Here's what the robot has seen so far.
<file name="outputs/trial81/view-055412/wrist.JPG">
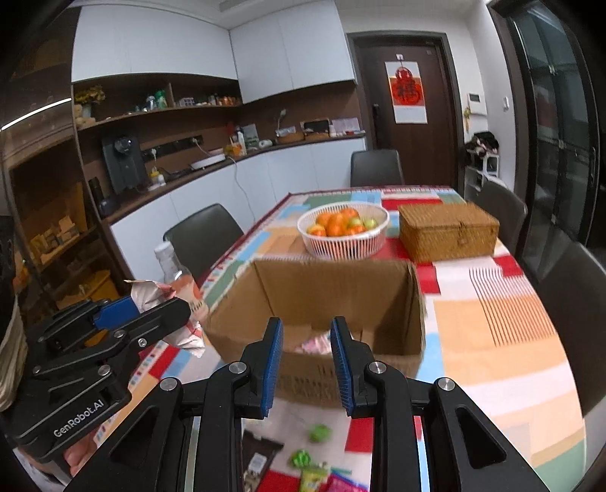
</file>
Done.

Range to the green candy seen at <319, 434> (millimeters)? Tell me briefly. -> 241 millimeters, roughly.
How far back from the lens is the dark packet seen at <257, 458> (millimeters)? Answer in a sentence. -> It's 212 millimeters away.
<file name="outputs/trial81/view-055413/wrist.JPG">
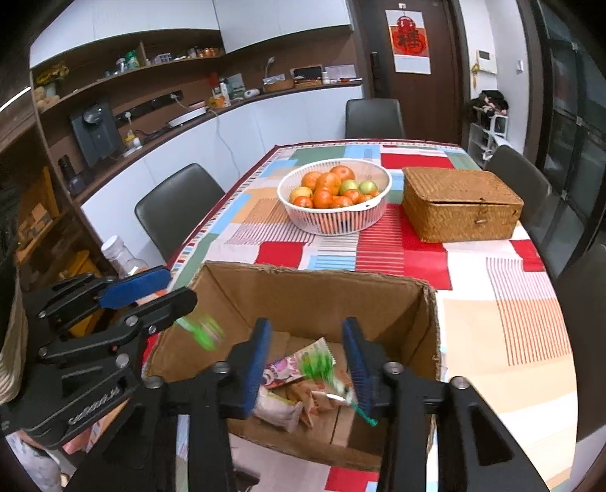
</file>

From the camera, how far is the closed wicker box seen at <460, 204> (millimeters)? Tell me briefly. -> Around 349 millimeters.
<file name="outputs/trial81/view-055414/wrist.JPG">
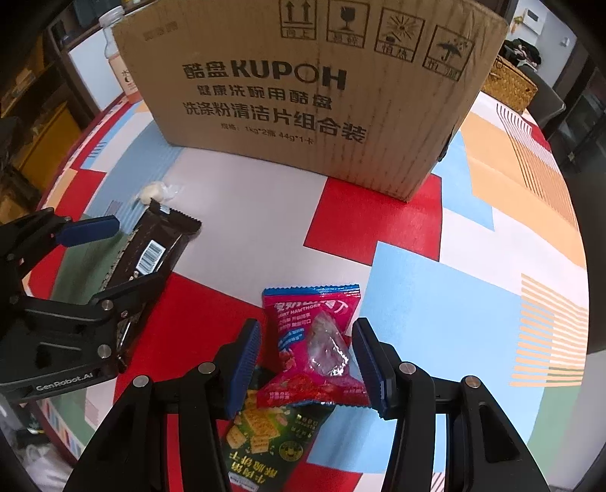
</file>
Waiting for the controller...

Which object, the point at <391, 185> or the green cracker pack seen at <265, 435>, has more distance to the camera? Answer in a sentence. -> That would be the point at <391, 185>.
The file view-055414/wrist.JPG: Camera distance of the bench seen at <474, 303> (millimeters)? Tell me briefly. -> About 143 millimeters.
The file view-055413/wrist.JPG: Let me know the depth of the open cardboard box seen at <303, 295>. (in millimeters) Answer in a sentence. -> I'd say 239 millimeters.
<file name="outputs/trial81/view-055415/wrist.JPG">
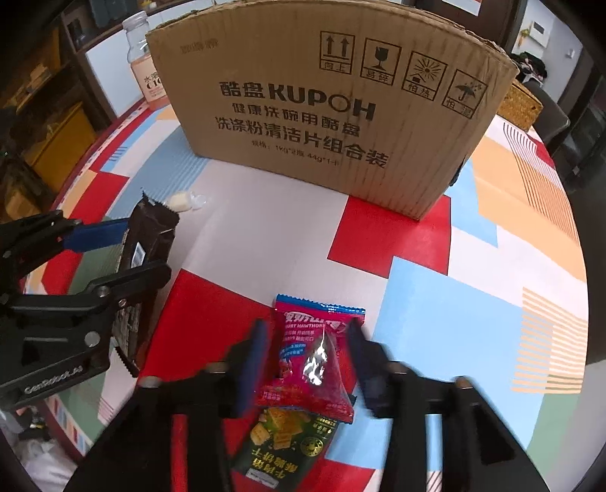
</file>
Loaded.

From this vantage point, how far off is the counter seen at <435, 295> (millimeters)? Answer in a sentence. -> I'd say 160 millimeters.
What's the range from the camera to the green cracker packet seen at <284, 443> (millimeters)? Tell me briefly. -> Somewhere near 114 millimeters.
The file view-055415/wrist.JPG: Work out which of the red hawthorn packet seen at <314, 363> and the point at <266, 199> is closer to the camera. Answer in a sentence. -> Pretty sure it's the red hawthorn packet seen at <314, 363>.
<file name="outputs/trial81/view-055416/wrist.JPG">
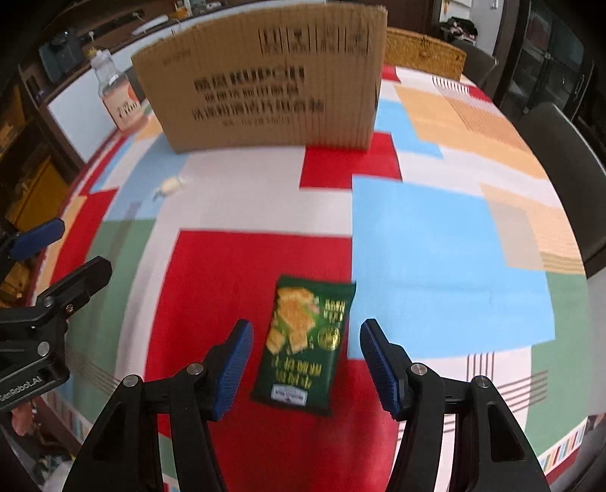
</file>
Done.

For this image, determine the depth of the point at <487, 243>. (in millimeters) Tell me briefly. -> About 171 millimeters.
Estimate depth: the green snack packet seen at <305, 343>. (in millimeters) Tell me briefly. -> 137 millimeters, roughly.
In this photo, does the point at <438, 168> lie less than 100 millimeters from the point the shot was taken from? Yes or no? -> No
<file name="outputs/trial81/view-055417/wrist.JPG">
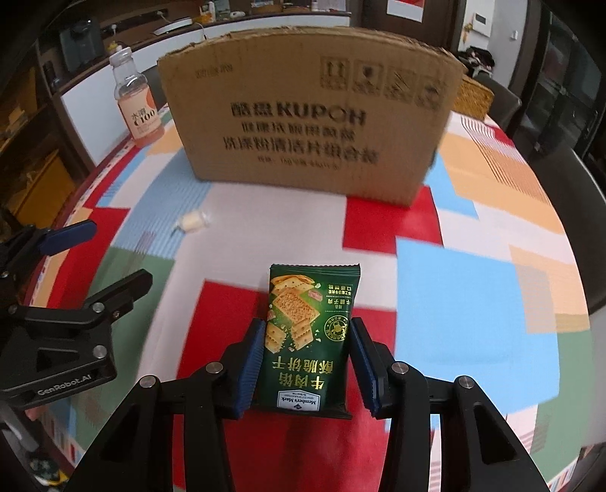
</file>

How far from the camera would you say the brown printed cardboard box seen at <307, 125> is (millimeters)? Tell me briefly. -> Close to 158 millimeters.
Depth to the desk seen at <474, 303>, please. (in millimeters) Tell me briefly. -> 165 millimeters, roughly.
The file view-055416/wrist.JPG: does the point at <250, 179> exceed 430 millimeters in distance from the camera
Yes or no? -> No
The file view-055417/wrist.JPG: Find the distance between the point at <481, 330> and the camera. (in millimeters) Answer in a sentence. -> I'd say 153 millimeters.
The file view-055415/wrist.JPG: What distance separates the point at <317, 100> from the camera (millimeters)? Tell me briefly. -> Maybe 114 millimeters.
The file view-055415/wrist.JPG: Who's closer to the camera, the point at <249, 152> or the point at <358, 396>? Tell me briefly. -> The point at <358, 396>, I think.
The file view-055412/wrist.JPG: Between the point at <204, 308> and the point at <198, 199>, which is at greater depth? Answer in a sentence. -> The farther one is the point at <198, 199>.
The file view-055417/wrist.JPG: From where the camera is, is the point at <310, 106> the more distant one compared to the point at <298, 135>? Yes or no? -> No
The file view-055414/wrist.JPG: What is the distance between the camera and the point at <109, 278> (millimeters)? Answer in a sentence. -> It's about 132 millimeters away.
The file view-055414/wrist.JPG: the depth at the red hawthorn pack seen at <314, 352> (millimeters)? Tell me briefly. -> Close to 112 millimeters.
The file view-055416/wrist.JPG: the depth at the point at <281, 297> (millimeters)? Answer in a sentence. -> That's 152 millimeters.
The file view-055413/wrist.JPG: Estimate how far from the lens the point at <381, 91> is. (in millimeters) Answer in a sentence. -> It's roughly 1670 millimeters from the lens.
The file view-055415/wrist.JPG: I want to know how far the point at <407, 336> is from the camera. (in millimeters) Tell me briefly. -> Maybe 150 millimeters.
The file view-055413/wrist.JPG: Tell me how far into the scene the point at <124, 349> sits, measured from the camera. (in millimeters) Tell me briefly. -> 81 millimeters, roughly.
